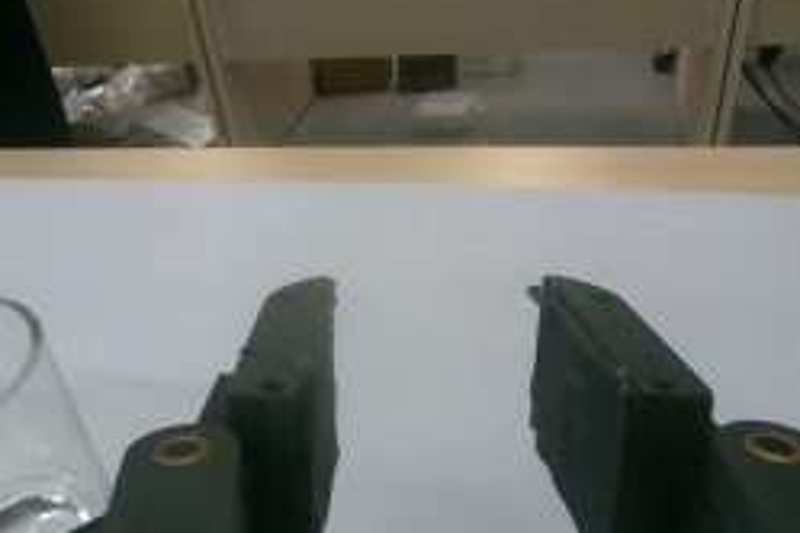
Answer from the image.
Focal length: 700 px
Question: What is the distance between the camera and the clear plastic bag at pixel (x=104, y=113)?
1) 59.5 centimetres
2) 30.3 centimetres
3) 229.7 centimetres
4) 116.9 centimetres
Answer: 3

